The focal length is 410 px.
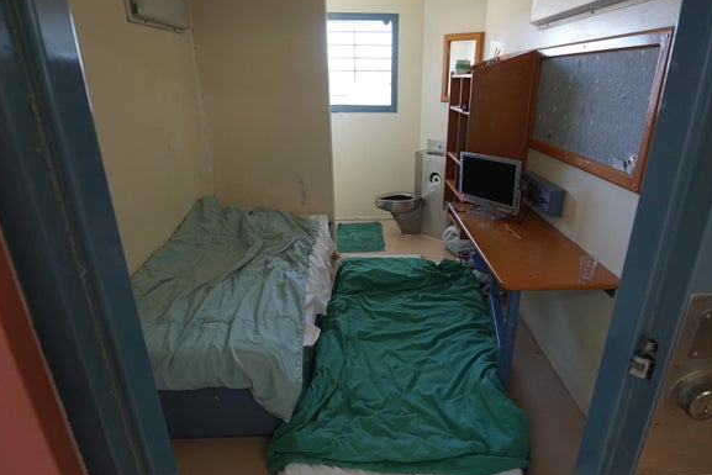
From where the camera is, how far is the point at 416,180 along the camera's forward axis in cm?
425

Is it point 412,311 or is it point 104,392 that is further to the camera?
point 412,311

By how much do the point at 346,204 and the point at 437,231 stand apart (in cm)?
114

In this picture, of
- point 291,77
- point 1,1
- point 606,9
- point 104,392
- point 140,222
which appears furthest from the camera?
point 291,77

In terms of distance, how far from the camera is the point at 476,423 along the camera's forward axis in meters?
1.74

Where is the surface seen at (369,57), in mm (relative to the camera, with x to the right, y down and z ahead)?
(148, -1861, 4229)

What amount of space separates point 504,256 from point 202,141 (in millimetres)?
2323

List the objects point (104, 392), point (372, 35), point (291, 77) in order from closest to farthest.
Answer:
1. point (104, 392)
2. point (291, 77)
3. point (372, 35)

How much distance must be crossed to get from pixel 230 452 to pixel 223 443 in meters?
0.06

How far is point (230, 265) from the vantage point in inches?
95.6

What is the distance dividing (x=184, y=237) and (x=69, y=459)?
210 centimetres

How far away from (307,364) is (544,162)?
69.0 inches

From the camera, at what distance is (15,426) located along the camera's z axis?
1.89 ft

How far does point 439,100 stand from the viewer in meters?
4.01

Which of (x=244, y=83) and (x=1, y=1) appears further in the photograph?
(x=244, y=83)

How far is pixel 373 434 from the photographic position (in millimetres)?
1725

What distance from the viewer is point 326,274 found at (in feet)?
8.75

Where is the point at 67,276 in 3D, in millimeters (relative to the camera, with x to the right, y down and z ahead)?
(-375, 51, 564)

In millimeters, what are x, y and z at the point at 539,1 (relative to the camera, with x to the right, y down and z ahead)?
(1005, -1286, 2171)

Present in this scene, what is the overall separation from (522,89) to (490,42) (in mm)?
1106

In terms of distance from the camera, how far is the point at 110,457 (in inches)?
26.1

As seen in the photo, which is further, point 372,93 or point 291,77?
point 372,93

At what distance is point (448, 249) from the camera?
3775 millimetres
